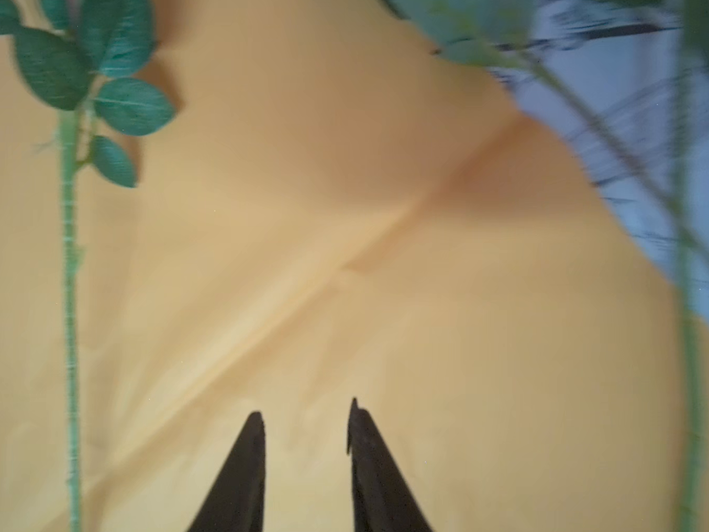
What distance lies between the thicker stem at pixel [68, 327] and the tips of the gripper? around 197 mm
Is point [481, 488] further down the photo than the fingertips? yes
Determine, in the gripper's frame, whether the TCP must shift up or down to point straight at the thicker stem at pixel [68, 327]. down
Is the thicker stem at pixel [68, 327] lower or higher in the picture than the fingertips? higher
